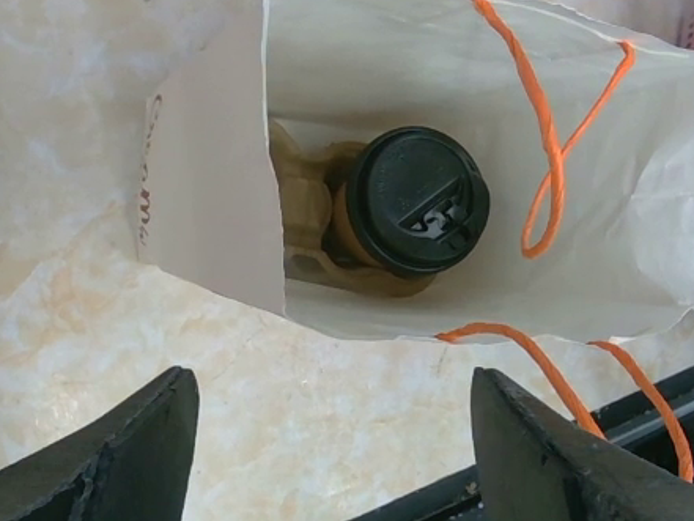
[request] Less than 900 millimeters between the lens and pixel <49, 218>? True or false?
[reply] true
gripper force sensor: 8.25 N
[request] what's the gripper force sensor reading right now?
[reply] the gripper force sensor reads 8.25 N.
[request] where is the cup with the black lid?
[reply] it's inside the open white bag, sitting in a brown cardboard holder.
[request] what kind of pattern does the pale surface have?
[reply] it has a mottled, marble-like pattern in cream and light tan.
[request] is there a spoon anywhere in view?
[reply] no, there's no spoon in view.
